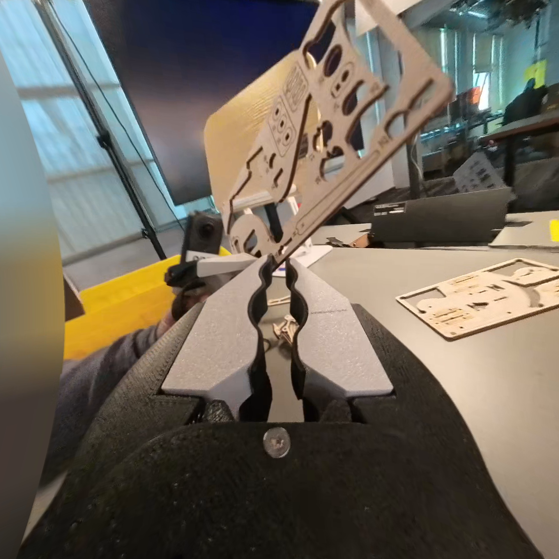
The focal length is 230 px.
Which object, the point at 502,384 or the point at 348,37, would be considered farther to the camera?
the point at 502,384

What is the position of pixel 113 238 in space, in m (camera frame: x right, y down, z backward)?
(-1.672, -0.418, -2.360)

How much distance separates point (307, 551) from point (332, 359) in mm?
42

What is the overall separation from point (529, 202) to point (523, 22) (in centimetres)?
510.1

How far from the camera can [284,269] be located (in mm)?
514

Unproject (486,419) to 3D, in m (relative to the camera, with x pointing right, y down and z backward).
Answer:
(0.137, 0.092, -0.155)

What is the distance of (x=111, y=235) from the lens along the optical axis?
2.349 metres

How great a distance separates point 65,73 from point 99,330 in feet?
9.721

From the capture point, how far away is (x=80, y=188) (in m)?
2.177

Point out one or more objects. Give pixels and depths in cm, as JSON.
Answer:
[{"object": "dark box", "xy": [438, 215], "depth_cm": 47.7}, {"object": "grey table", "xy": [483, 390], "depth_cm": 17.1}, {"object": "yellow bin", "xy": [121, 302], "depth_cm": 31.0}]

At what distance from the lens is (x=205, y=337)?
3.18 inches

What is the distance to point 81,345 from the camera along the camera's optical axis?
306mm

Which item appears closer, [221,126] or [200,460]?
[200,460]

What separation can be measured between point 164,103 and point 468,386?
62.57 inches

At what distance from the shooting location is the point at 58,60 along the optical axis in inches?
77.71

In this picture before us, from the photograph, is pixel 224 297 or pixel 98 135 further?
pixel 98 135

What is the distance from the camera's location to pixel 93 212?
2.250 m

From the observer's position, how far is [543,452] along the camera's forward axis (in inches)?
5.21
